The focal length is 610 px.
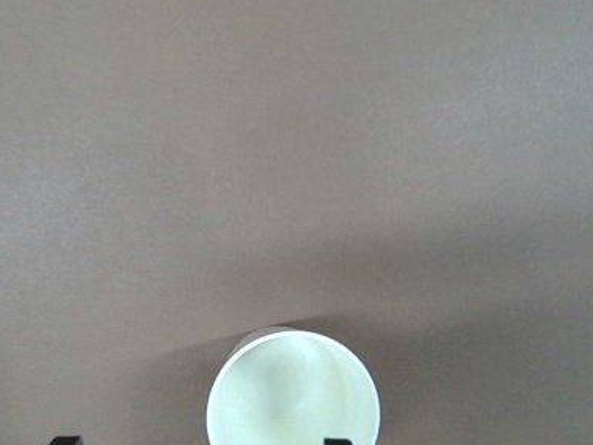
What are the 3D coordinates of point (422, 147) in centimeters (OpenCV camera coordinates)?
(7.2, -4.3, 35.9)

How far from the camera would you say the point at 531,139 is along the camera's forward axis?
14.50 inches

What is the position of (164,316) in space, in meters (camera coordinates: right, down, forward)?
(-0.076, 0.054, 0.337)

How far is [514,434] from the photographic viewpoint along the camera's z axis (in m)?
0.363

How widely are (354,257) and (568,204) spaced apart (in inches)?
5.17

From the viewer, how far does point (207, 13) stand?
0.344m

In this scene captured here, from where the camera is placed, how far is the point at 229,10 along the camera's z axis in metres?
0.346

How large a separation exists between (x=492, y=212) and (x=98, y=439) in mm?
263

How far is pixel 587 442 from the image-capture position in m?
0.369

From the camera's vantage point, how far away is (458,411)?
1.176 feet

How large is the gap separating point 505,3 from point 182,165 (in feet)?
0.685

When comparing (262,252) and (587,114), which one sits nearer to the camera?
(262,252)

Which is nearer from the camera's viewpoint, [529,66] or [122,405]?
[122,405]

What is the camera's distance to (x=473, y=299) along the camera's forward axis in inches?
14.23

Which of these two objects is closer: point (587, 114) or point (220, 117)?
point (220, 117)

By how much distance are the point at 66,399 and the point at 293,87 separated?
0.722ft

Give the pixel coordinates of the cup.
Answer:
(294, 414)

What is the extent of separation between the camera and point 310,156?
1.150 ft
